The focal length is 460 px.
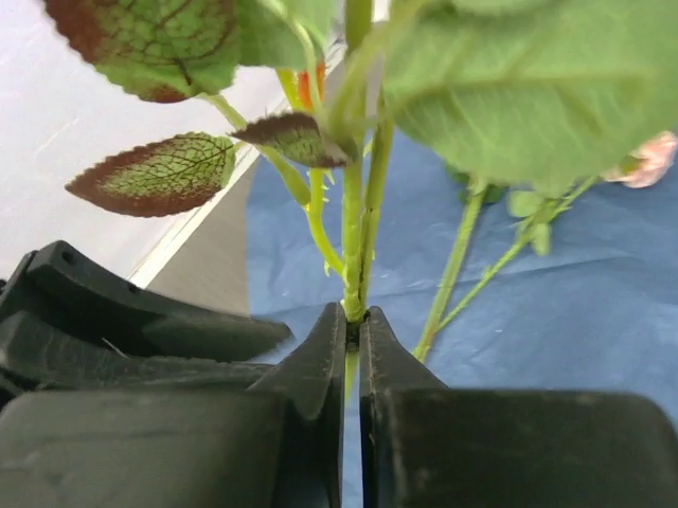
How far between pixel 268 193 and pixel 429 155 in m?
0.210

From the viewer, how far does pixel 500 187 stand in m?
0.502

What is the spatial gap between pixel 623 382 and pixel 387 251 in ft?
0.860

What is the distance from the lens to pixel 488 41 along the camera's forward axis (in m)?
0.078

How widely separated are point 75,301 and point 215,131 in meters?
0.545

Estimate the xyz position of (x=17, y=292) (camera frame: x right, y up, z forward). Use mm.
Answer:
(-130, -16, 191)

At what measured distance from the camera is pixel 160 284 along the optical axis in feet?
2.034

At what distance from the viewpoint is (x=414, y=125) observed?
8.8 centimetres

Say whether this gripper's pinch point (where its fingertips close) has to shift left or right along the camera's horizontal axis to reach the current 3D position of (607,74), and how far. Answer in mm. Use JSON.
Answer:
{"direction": "right", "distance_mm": 41}

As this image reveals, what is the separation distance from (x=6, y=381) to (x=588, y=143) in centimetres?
19.1

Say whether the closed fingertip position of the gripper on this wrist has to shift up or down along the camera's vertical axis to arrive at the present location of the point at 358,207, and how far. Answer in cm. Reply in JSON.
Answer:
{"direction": "up", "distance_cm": 3.1}

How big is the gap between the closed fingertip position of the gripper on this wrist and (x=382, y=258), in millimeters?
370

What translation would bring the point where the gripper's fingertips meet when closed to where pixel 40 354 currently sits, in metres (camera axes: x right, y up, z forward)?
(-0.113, -0.017, 0.021)

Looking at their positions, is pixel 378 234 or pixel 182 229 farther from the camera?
pixel 182 229

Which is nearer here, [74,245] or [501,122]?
[501,122]

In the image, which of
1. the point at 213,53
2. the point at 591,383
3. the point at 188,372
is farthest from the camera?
the point at 591,383

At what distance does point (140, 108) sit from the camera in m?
0.605

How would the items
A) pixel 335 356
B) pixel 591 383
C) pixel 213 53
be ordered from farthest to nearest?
pixel 591 383 > pixel 335 356 > pixel 213 53

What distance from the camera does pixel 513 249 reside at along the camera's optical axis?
17.78 inches

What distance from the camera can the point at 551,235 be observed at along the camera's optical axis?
1.516 feet

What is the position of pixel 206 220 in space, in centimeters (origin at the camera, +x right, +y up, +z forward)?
(-18.4, 4.6, 64.6)

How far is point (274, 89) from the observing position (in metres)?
0.750

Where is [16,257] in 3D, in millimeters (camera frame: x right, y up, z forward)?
(-393, -5, 574)

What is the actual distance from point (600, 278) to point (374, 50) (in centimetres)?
42.4

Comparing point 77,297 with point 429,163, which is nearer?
point 77,297

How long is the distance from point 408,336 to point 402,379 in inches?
15.51

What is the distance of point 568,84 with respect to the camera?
7.7cm
